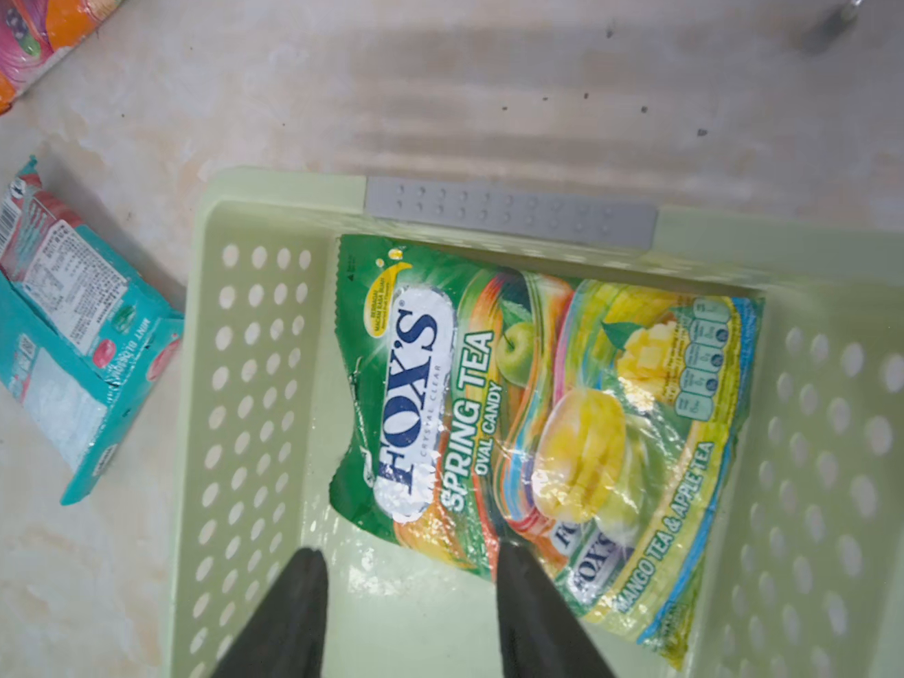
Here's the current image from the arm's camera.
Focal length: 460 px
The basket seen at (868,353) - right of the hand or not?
Yes.
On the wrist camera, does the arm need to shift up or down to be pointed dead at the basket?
Up.
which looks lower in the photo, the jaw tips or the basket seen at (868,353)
The jaw tips.
